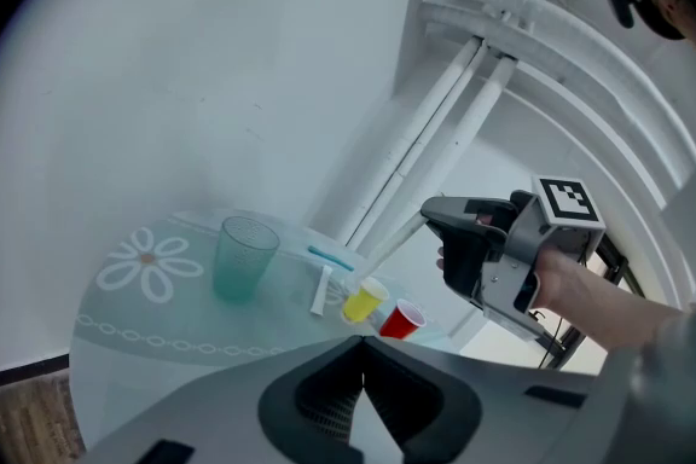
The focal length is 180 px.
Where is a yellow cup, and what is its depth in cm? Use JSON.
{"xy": [371, 294], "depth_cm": 32.1}
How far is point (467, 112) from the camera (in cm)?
59.6
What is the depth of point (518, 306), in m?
0.12
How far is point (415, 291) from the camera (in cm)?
91.3
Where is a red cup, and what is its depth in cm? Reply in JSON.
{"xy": [406, 318], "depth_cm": 31.5}
